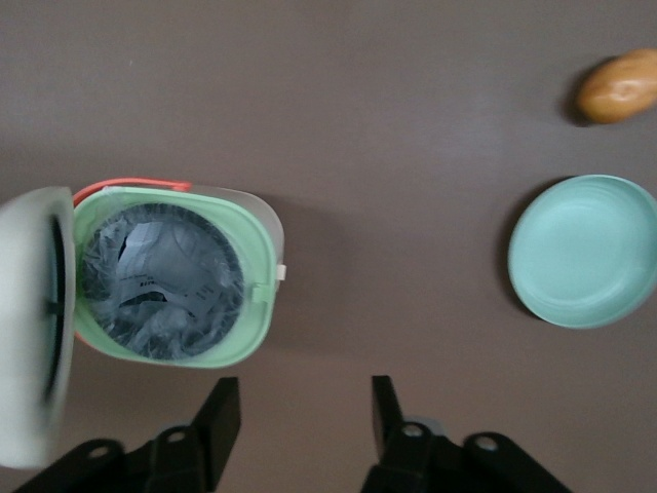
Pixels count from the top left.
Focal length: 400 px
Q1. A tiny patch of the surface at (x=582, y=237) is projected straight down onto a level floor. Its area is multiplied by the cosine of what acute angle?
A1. ~1 deg

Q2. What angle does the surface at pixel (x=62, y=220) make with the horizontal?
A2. ~83 deg

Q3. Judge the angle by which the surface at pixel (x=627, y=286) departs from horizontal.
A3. ~20 deg

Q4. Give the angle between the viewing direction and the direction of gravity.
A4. ~12 deg

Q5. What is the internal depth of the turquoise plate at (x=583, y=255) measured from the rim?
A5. ~1.4 cm

